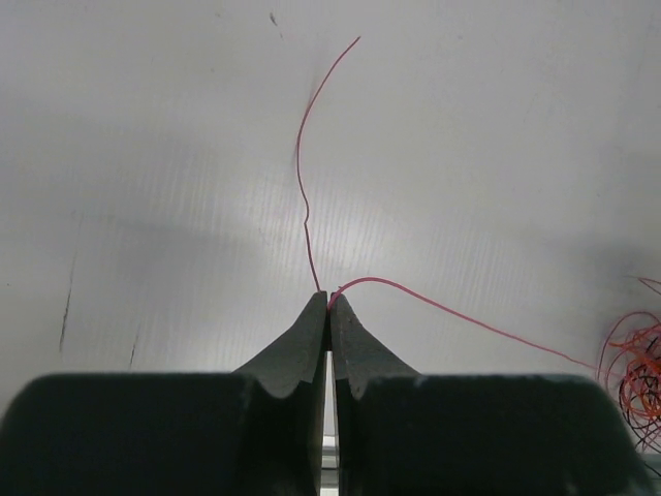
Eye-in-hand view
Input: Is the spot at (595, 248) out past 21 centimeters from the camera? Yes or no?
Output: yes
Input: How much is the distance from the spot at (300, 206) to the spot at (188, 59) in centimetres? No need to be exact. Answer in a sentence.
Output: Taking depth into account, the spot at (300, 206) and the spot at (188, 59) are 11 centimeters apart.
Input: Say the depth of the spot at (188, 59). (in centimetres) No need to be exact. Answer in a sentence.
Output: The distance between the lens and the spot at (188, 59) is 24 centimeters.
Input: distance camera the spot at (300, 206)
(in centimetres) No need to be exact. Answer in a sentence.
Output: The camera sees the spot at (300, 206) at a depth of 27 centimeters.
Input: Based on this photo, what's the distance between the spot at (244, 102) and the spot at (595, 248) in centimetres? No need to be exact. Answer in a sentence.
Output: Taking depth into account, the spot at (244, 102) and the spot at (595, 248) are 31 centimeters apart.
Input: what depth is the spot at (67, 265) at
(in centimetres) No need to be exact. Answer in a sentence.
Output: In this image, the depth of the spot at (67, 265) is roughly 24 centimeters.
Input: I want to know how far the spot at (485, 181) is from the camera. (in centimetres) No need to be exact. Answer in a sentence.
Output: The estimated depth of the spot at (485, 181) from the camera is 30 centimeters.
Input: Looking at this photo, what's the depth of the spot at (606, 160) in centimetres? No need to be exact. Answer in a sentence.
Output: The camera's distance to the spot at (606, 160) comes out to 33 centimeters.
